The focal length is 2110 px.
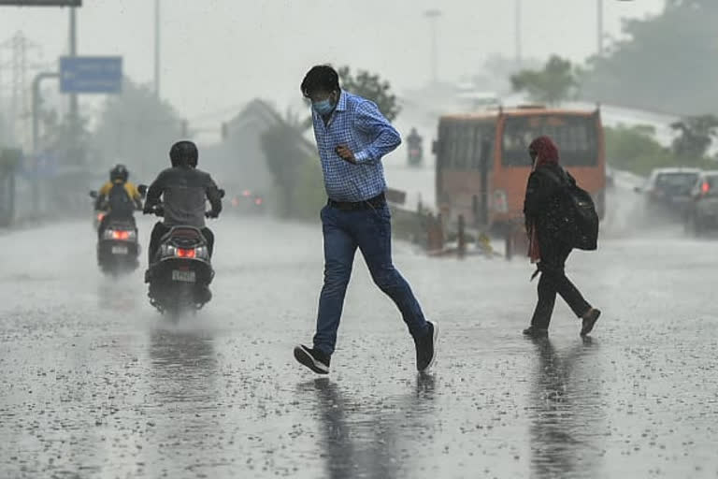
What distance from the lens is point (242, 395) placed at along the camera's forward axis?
1142cm

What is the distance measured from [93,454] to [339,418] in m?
1.61

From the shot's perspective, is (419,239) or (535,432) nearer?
(535,432)

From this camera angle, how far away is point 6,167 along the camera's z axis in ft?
243

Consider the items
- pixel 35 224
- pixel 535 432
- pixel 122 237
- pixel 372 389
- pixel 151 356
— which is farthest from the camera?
pixel 35 224

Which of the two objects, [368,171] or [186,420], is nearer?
[186,420]

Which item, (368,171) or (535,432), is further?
(368,171)

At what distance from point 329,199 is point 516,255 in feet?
68.8

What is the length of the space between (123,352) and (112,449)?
529 centimetres

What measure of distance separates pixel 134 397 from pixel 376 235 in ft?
6.16

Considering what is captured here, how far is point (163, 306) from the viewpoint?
17719 millimetres

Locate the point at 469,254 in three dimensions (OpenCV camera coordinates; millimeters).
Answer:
(1761, 230, 33594)

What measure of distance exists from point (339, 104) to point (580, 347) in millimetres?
3117

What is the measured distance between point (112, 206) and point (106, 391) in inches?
537

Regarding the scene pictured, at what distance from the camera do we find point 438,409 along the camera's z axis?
10.7 metres

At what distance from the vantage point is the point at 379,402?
1099 cm

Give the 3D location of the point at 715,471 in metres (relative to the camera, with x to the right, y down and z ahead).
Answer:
(1.42, 0.92, 8.41)

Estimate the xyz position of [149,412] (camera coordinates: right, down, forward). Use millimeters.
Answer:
(-1058, 870, 10656)

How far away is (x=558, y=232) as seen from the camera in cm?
1561

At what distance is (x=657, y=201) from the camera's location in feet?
170

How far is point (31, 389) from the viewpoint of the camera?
11.9 metres

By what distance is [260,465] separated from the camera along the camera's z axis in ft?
28.5

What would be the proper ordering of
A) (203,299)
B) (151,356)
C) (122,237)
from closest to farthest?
1. (151,356)
2. (203,299)
3. (122,237)
